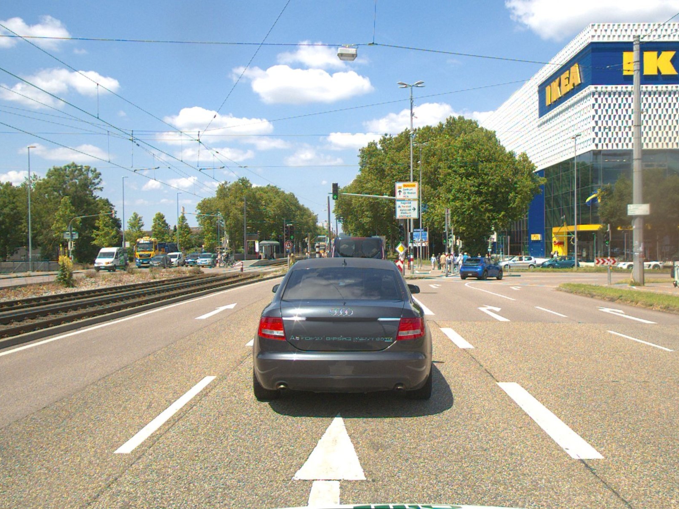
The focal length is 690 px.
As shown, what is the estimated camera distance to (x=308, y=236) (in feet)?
253

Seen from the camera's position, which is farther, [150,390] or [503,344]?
[503,344]

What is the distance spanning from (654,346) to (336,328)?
7306 mm

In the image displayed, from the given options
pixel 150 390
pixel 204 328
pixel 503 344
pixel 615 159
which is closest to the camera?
pixel 150 390

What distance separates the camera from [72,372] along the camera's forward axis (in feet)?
29.5

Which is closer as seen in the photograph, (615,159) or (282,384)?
(282,384)

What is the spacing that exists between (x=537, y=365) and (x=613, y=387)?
1.60m

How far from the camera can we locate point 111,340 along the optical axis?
1203cm

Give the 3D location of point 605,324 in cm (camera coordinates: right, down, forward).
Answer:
(592, 149, 1500)

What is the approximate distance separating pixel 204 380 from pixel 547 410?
398 cm

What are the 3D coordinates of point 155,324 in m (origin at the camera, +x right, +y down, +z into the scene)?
(-3.89, 1.41, 14.73)

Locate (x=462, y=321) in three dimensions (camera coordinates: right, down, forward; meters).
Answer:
(2.77, 1.44, 15.37)

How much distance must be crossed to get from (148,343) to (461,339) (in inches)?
212

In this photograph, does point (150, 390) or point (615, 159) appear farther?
point (615, 159)

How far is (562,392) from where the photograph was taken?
7.47 m

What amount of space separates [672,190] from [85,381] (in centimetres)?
8004

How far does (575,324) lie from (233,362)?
856 centimetres

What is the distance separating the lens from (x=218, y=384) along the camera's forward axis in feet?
25.9

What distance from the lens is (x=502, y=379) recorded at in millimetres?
8207

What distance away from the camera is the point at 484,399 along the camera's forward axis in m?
7.01

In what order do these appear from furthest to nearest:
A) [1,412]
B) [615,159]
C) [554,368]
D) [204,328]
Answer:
[615,159]
[204,328]
[554,368]
[1,412]

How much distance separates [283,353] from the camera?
6.23 metres

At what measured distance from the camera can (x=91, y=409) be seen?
22.1 ft
